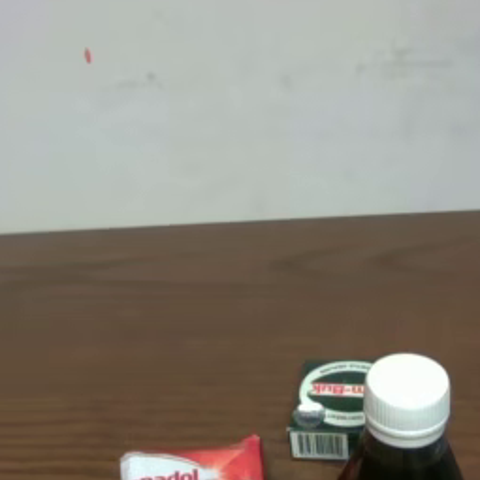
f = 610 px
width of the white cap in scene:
29 millimetres.
